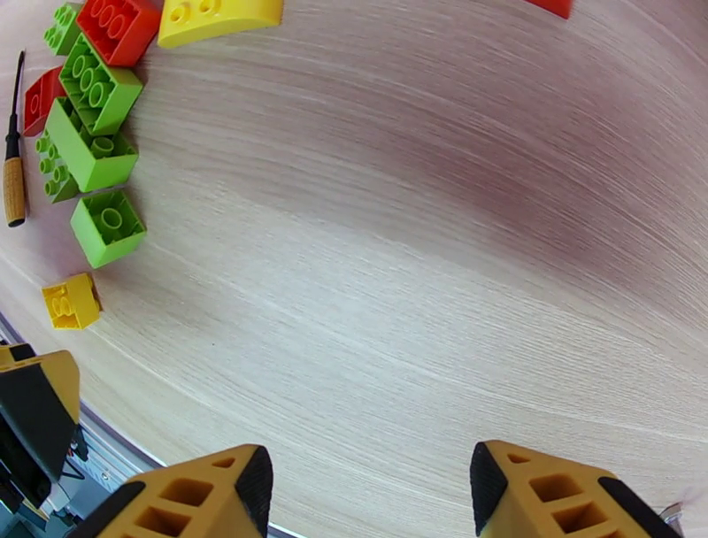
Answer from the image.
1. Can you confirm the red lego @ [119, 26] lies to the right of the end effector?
No.
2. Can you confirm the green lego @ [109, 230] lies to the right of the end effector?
No.
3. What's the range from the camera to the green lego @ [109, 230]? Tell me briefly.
It's about 5.9 inches away.
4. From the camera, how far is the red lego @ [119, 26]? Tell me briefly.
The red lego @ [119, 26] sits about 4.5 inches away.
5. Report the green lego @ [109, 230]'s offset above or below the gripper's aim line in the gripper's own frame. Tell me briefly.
Just 1.5 inches up.
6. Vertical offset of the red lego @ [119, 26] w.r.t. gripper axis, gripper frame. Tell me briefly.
Nudge it 5.6 inches up.
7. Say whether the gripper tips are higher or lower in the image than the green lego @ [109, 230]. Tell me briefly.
In the image, the gripper tips appear lower than the green lego @ [109, 230].
